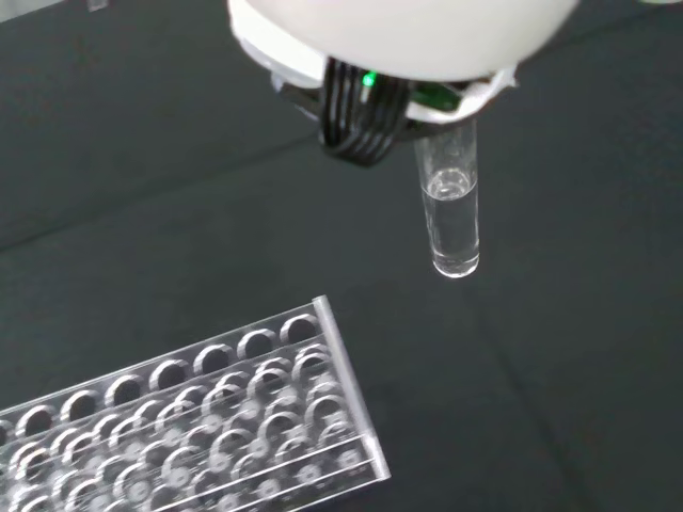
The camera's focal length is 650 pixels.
The spot at pixel [158, 22] and the spot at pixel [116, 494]: distance (inches)?

18.3 inches

Find the distance between the spot at pixel [501, 316] and the camera. Measure in inches.

16.2 inches

How far is the spot at pixel [609, 442] from me, looking through this camera (inches)?

14.1 inches

Roughly how far is the spot at pixel [133, 105] from the spot at pixel [501, 316] in the actual scene (inches)?

14.8 inches

